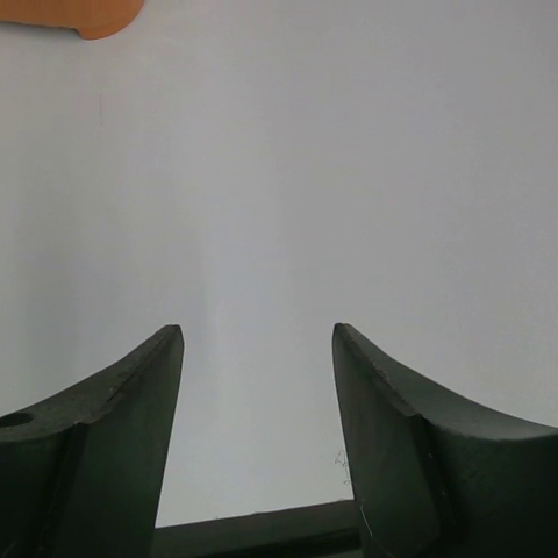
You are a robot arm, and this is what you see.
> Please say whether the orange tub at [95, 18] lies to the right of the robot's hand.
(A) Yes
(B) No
B
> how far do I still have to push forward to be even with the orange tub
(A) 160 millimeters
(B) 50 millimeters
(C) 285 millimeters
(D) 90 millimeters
C
